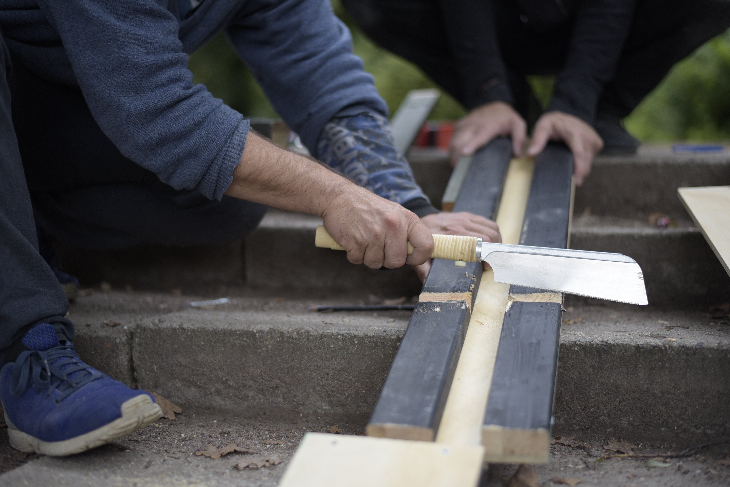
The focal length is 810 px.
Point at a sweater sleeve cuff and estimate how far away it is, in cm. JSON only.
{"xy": [225, 164], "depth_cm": 93.4}
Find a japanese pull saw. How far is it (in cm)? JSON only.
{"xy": [539, 266], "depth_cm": 94.0}
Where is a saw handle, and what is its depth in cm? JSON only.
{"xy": [440, 246], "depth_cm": 96.2}
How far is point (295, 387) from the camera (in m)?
1.034
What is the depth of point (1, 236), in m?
0.900
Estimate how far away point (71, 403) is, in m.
0.865
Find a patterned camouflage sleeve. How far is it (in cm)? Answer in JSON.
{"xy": [372, 160], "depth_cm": 113.4}
